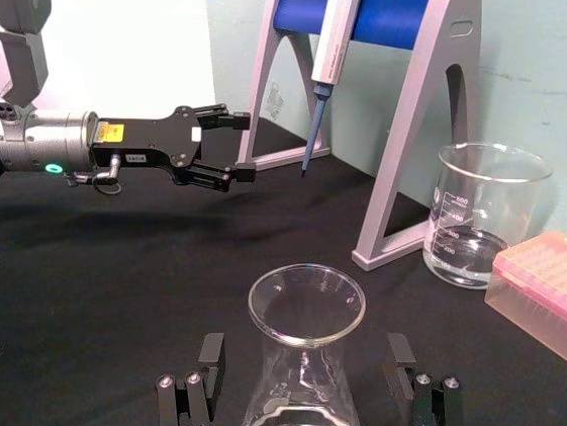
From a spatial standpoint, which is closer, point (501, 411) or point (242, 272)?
point (501, 411)

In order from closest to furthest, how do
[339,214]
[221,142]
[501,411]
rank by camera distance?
1. [501,411]
2. [339,214]
3. [221,142]

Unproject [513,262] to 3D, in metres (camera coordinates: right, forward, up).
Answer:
(0.193, 0.328, -0.041)

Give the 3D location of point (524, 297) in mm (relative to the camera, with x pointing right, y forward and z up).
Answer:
(198, 323, -70)

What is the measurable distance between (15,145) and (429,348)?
385mm

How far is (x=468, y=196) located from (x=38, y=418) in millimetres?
366

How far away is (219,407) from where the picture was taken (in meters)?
0.271

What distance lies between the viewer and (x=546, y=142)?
371mm

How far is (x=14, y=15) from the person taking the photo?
26.4 centimetres

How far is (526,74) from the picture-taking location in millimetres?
371

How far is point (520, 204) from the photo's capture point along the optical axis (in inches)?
13.04

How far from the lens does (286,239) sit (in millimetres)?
451

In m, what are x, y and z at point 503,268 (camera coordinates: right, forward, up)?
(0.187, 0.334, -0.047)

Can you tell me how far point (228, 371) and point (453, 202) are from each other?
23.7 cm

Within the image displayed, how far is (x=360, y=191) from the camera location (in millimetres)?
557

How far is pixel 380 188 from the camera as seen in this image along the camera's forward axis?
377 millimetres

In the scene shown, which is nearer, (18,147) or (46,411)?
(46,411)

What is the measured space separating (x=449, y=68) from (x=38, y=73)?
0.344m

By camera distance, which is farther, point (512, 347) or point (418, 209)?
point (418, 209)

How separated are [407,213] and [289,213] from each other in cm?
15.0

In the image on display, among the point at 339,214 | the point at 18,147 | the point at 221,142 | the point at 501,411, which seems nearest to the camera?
the point at 501,411

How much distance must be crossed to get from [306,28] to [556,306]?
38.5 centimetres

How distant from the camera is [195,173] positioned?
363mm
